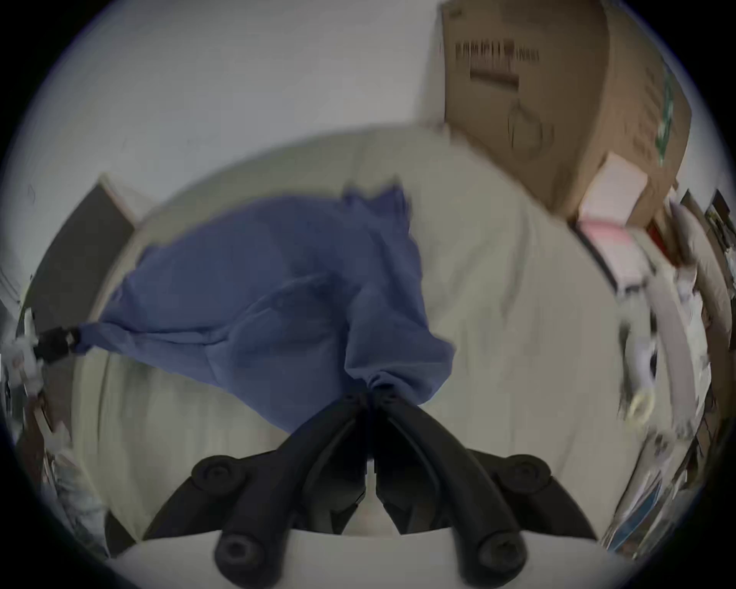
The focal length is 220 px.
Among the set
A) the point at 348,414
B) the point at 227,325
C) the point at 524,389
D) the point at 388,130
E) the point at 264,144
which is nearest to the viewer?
the point at 348,414

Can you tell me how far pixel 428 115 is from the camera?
1.642 feet

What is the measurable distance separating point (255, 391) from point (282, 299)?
8.2cm

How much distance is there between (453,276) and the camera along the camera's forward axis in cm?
20.1

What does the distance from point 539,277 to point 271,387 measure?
278 mm

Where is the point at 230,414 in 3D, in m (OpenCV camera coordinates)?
(-0.126, 0.110, 0.155)

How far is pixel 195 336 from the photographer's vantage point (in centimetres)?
17.8

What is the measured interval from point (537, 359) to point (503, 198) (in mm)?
231

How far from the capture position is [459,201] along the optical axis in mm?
260

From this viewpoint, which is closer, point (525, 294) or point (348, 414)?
point (348, 414)

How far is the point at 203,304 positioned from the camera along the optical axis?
19.1 cm

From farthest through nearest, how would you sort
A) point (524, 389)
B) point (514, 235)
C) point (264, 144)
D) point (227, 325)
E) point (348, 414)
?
point (264, 144) → point (514, 235) → point (227, 325) → point (524, 389) → point (348, 414)

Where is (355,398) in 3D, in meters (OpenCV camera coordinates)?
(-0.006, 0.047, 0.091)

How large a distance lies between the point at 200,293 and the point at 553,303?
1.244 ft

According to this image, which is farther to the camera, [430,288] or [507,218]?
[507,218]

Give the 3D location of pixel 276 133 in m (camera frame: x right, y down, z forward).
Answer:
(-0.322, -0.572, 0.589)

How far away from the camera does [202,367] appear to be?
0.17 meters

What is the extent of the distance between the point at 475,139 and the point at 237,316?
0.57 m

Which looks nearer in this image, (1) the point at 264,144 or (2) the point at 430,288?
(2) the point at 430,288

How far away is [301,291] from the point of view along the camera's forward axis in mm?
188

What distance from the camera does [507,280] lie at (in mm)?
192

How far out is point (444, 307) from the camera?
0.19 meters

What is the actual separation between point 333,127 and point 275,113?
0.852 ft
